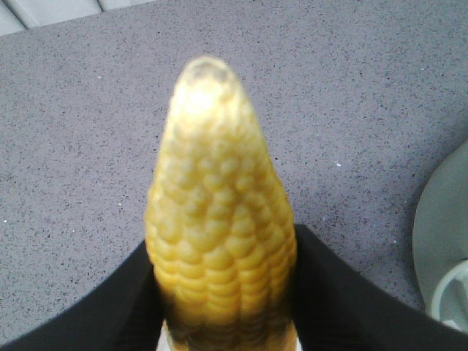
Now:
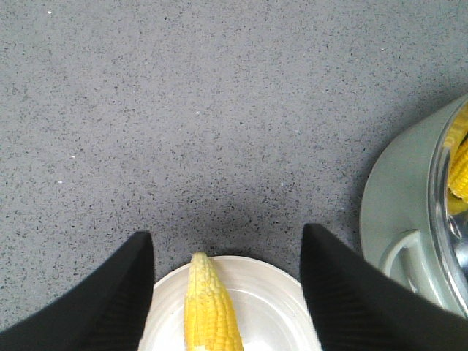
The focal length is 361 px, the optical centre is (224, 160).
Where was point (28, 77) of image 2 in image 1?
[81, 135]
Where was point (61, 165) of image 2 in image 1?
[109, 213]
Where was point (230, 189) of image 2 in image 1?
hidden
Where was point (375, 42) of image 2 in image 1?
[413, 63]
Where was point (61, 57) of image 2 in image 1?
[109, 114]
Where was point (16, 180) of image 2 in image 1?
[70, 230]
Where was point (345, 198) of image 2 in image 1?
[397, 230]
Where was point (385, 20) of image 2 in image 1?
[422, 40]
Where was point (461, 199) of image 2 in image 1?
out of view
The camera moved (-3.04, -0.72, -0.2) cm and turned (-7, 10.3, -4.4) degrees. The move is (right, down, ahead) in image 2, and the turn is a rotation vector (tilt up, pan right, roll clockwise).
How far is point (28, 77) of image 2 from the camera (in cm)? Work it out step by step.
Same point in image 1: (81, 135)
Lens distortion: small
Corrected for the turn = (81, 135) rotated by (7, -10.3, 4.4) degrees = (0, 70)
Shift in x = 0 - 28 = -28 px
Pixels from centre = 0 - 224 = -224 px
Depth = (focal length · move right - pixels from centre · move ahead) / shift = (361 · (-3.04) - (-224) · (-0.2)) / (-28) = (-1097.44 - 44.8) / (-28) = -1142.24 / (-28) = 40.8 cm
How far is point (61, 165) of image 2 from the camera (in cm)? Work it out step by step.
Same point in image 1: (109, 213)
Lens distortion: small
Corrected for the turn = (109, 213) rotated by (7, -10.3, 4.4) degrees = (31, 159)
Shift in x = 31 - 61 = -30 px
Pixels from centre = 31 - 224 = -193 px
Depth = (focal length · move right - pixels from centre · move ahead) / shift = (361 · (-3.04) - (-193) · (-0.2)) / (-30) = (-1097.44 - 38.6) / (-30) = -1136.04 / (-30) = 37.9 cm
